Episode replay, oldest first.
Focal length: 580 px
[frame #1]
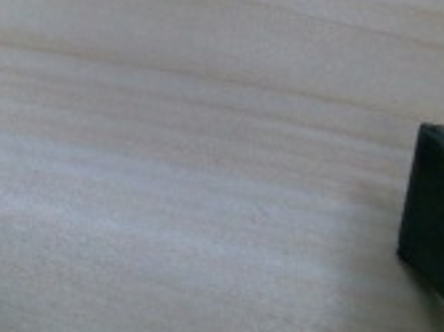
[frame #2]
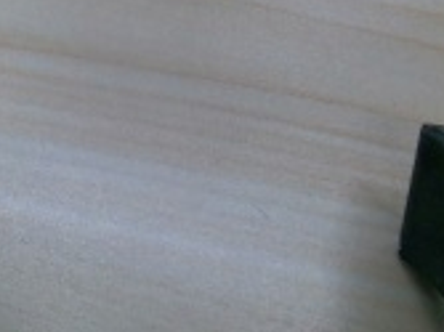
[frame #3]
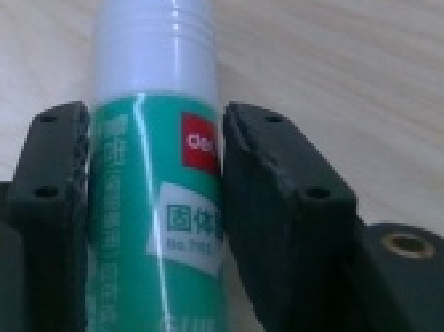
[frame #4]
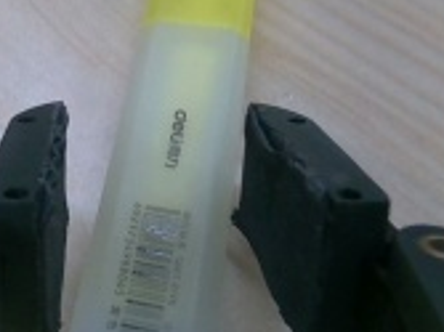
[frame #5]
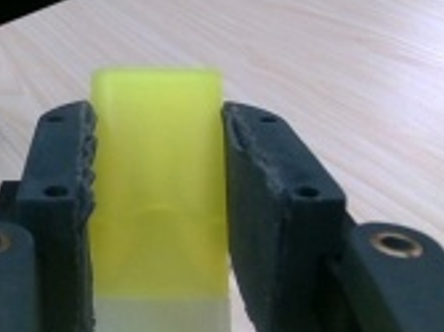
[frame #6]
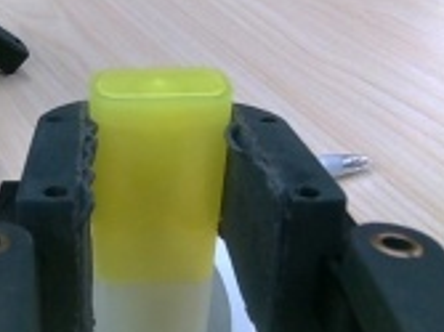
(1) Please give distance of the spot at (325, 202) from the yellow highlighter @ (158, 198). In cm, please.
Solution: 3.1 cm
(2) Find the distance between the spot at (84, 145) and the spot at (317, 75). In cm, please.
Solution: 29.0 cm
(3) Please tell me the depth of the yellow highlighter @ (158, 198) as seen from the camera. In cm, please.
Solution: 9.7 cm
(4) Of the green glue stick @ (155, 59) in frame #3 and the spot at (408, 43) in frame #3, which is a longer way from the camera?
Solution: The spot at (408, 43) in frame #3
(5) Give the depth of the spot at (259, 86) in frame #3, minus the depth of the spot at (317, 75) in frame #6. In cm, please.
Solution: -22.5 cm
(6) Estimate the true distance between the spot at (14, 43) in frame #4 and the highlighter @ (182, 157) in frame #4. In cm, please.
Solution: 5.9 cm
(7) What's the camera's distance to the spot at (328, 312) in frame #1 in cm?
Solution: 10.3 cm
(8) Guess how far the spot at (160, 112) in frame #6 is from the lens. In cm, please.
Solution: 9.2 cm
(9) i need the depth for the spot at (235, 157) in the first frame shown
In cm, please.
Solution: 11.1 cm
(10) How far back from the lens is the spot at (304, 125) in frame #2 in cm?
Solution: 11.6 cm
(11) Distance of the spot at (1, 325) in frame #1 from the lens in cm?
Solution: 9.1 cm
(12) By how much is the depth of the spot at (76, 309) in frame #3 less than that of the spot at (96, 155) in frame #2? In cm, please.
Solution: 2.9 cm
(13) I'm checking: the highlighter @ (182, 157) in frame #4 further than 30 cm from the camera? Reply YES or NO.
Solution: NO
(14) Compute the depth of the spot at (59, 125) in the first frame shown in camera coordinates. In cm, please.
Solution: 10.7 cm
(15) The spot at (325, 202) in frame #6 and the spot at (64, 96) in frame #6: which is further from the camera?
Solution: The spot at (64, 96) in frame #6
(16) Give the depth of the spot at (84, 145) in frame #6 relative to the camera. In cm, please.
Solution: 8.5 cm
